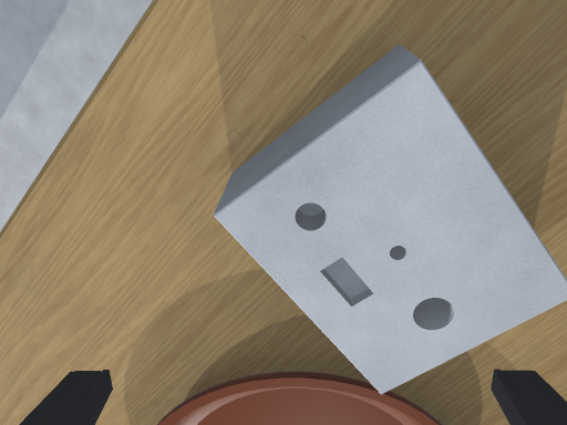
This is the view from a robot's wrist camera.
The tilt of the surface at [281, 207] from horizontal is 0 deg.
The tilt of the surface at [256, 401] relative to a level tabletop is 0 deg.
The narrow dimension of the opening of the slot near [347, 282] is 0.9 centimetres.
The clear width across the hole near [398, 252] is 0.5 centimetres.
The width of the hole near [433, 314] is 1.3 centimetres.
